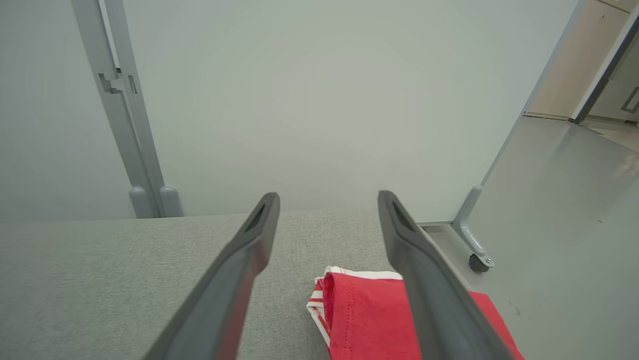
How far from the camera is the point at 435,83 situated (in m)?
0.605

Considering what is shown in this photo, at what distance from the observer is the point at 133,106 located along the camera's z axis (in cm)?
50.4

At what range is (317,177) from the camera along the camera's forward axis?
2.245 feet

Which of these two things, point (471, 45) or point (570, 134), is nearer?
point (471, 45)

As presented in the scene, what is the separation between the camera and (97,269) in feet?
0.883

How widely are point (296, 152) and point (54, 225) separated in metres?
0.455

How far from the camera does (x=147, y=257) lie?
294 millimetres

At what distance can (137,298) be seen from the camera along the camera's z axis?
0.807 feet

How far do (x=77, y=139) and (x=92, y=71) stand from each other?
0.160 meters

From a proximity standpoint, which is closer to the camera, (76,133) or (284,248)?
(284,248)

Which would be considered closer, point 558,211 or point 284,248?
point 284,248

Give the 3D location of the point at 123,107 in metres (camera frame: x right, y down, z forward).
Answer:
(-0.405, -0.148, 0.502)

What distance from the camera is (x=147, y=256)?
0.294 meters

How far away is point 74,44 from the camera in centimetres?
42.7

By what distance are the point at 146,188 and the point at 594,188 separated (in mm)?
2424

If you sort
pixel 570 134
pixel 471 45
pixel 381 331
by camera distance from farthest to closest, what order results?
pixel 570 134, pixel 471 45, pixel 381 331

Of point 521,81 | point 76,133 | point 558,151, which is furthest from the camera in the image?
point 558,151

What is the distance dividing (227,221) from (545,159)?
2415 millimetres

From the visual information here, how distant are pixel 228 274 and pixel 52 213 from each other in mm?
822

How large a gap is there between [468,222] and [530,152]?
63.73 inches

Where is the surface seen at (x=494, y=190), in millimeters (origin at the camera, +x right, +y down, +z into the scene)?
(1024, 66, 1413)

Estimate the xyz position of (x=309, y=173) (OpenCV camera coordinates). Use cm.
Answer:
(-2.4, -1.5, 67.2)

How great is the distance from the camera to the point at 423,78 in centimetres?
59.2
